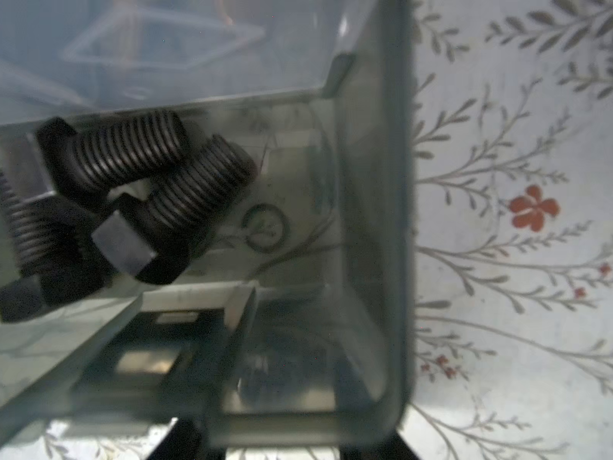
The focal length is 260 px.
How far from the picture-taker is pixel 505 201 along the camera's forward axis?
90 mm

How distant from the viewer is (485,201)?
90mm

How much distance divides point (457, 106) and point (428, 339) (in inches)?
2.92

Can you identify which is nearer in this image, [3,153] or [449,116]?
[3,153]

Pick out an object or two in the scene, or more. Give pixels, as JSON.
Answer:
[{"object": "clear wall", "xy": [374, 239]}]

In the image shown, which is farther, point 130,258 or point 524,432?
point 524,432

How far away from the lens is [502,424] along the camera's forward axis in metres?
0.105

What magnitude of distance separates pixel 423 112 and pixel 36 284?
0.119m

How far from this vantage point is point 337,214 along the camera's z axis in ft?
0.284

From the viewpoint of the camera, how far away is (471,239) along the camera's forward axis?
3.61 inches

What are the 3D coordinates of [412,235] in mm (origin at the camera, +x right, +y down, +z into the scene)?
(35, 2, 91)

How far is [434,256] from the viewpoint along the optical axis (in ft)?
0.303

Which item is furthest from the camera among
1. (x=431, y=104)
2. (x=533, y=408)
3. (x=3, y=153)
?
(x=533, y=408)

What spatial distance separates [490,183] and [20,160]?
0.434 feet

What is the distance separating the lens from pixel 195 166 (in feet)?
0.217

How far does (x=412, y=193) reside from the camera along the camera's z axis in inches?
3.46

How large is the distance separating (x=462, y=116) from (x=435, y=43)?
0.073ft

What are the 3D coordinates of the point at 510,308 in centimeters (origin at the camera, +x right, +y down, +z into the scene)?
(7.0, 2.5, 9.7)
